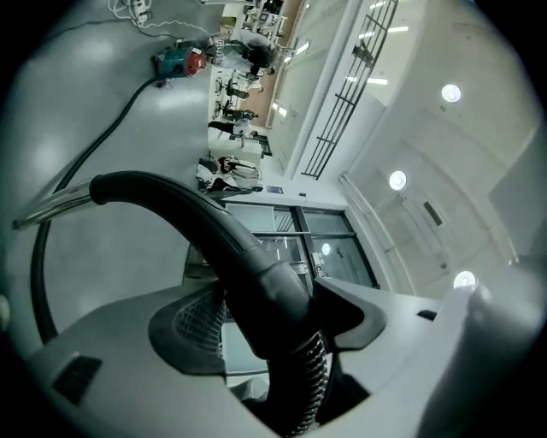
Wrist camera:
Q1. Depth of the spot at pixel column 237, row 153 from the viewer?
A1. 3.89m

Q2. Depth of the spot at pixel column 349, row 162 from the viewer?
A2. 4.30m

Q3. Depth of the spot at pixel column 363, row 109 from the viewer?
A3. 2.74m

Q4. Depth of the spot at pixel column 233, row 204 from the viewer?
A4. 3.50m

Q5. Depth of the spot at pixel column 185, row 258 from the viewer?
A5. 2.21m

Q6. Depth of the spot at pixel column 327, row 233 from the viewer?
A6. 3.51m

